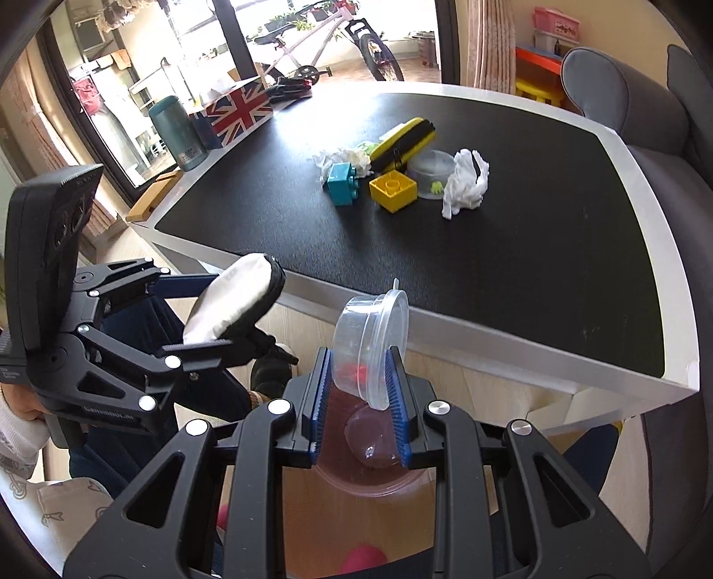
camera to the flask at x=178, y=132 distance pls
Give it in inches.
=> Approximately 14.3 inches.
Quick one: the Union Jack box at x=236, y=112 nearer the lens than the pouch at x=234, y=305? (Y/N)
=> N.
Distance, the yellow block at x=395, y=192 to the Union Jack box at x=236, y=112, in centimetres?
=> Approximately 43.1 centimetres.
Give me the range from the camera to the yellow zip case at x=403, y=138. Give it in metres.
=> Approximately 0.220 metres.
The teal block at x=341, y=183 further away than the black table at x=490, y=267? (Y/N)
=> Y.
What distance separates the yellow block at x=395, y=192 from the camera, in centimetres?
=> Approximately 23.6 centimetres.
